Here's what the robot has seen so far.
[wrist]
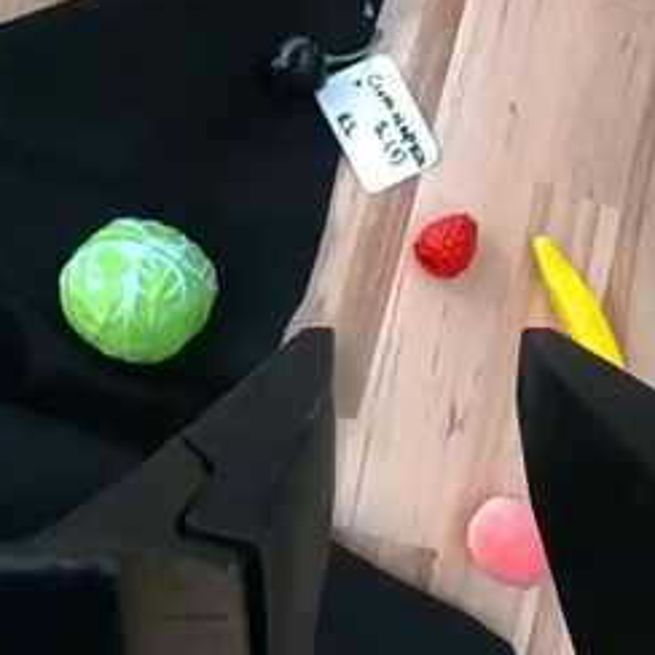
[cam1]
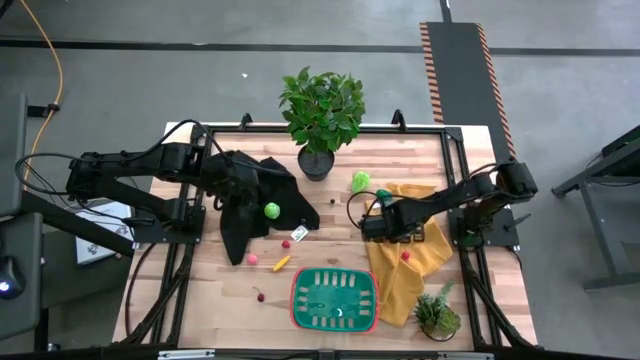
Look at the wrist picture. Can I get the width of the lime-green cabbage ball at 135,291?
49 millimeters

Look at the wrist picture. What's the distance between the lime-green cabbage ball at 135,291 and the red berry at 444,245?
119 millimeters

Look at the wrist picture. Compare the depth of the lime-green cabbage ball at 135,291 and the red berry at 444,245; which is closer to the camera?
the lime-green cabbage ball

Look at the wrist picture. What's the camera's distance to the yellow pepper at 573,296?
348 millimeters

